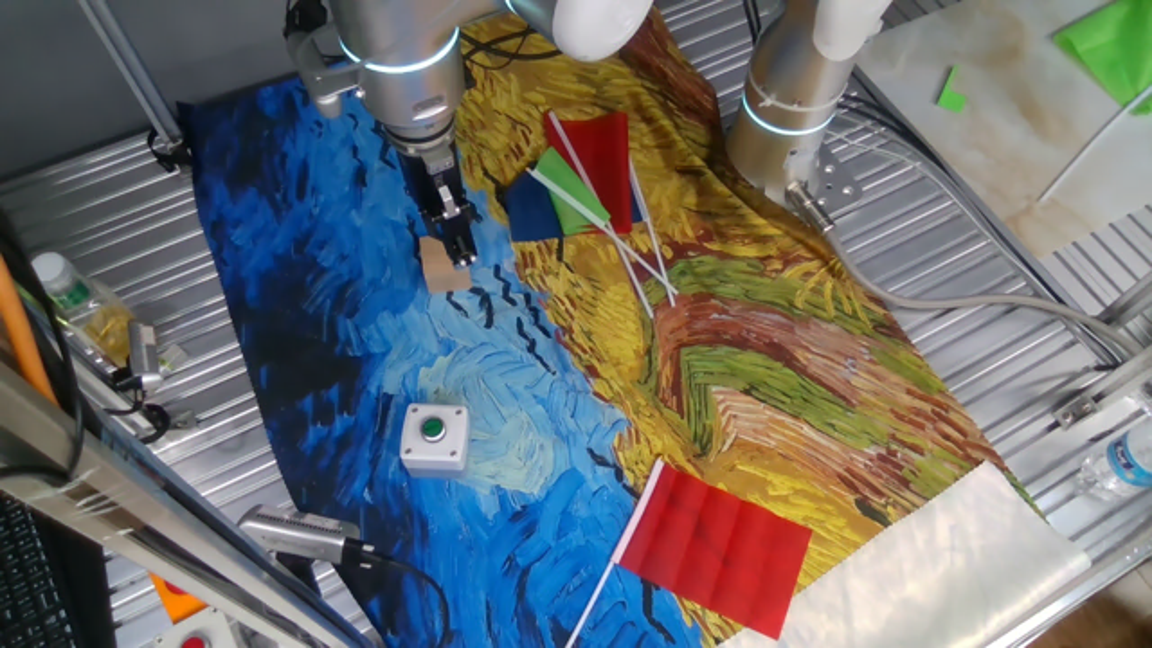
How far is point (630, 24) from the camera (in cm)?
65.5
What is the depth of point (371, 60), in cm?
67.5
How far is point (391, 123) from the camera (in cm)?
74.3
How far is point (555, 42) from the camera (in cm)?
64.7
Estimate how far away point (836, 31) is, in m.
0.92
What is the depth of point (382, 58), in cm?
67.1
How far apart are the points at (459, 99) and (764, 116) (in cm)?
48.2
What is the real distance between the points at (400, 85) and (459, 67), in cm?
6.3
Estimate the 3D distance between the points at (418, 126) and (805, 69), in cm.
49.7
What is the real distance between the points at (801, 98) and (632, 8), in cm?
45.5
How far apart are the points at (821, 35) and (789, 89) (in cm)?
9.6
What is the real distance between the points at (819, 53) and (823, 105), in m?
0.10
